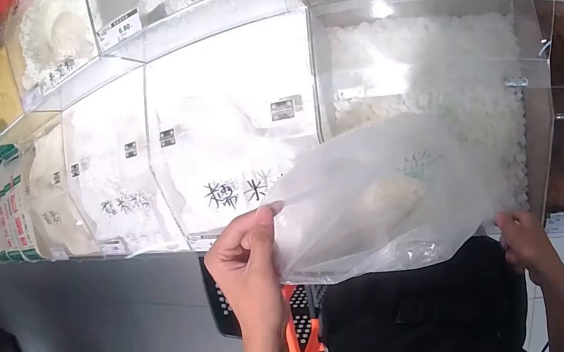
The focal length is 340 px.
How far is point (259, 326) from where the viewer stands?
0.297 meters

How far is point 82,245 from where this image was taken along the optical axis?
884 millimetres

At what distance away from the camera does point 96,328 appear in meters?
2.231

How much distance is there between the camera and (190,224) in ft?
2.267

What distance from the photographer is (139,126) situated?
659 millimetres

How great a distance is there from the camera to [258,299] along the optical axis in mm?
290

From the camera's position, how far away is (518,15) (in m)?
0.439

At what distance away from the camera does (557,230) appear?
16.62 inches

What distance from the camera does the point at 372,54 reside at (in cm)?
55.2

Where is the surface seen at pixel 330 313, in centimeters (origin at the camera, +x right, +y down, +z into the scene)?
(6.7, 20.0, 46.7)
